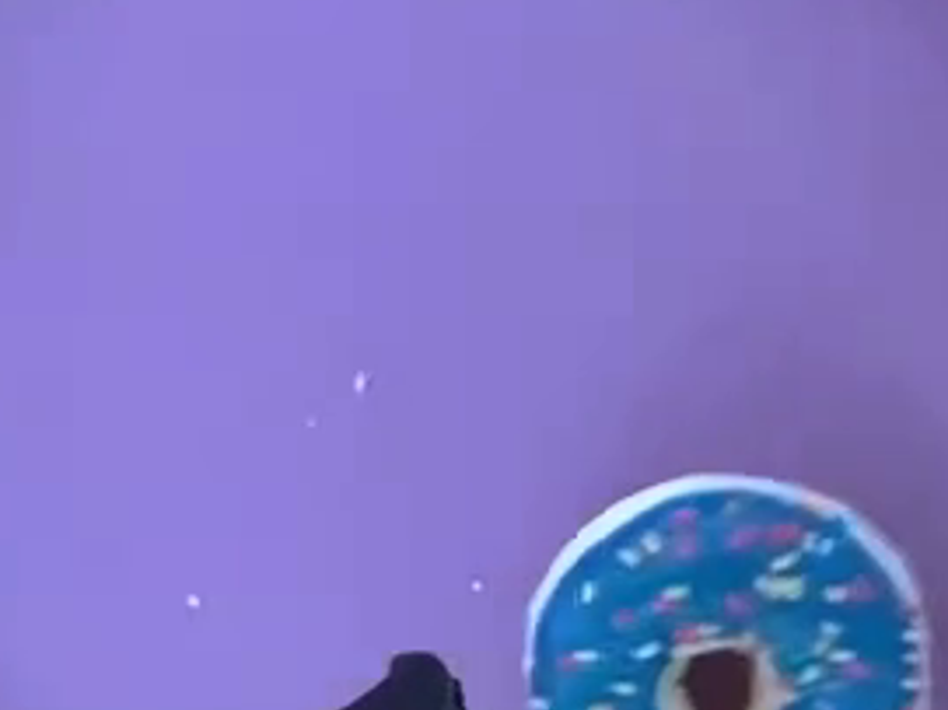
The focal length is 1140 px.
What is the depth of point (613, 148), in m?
0.130
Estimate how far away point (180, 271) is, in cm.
14.2
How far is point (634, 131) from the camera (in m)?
0.129
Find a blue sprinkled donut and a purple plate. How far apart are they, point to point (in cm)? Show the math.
Blue sprinkled donut: pixel (729, 631), depth ≈ 13.2 cm
Purple plate: pixel (180, 236), depth ≈ 14.1 cm
Gap in the image plane ≈ 8.3 cm
Depth gap = 14.1 − 13.2 = 0.9 cm
Total distance = √(gap in the image plane² + depth gap²) = √(8.3² + 0.9²) = 8.3 cm
